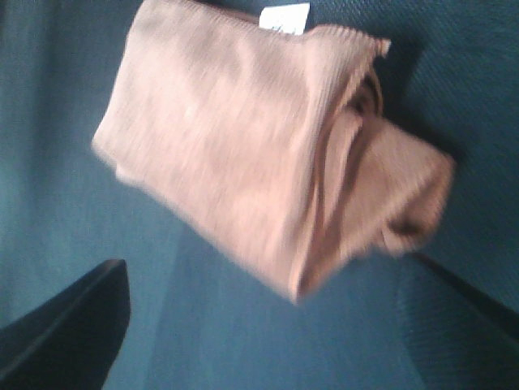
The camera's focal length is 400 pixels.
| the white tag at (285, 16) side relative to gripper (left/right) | right |
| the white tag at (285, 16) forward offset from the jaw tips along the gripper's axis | 11 centimetres |
